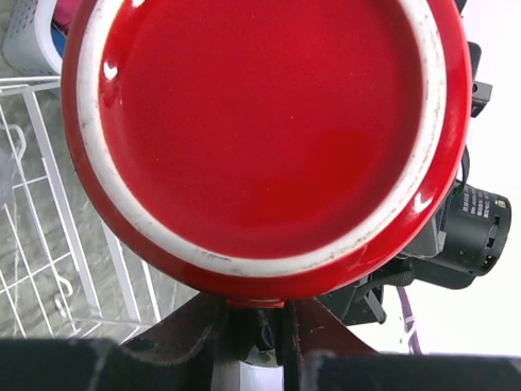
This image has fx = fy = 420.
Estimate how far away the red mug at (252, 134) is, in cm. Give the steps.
Actual span ≈ 8.2 cm
Endpoints: (67, 134), (465, 134)
Span in pixels = 465 - 67 = 398 px
Distance from the camera = focal length × actual span / span in pixels = 420 × 8.2 / 398 = 8.7 cm
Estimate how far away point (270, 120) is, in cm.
8.7
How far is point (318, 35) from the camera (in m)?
0.086
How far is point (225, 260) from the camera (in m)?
0.083
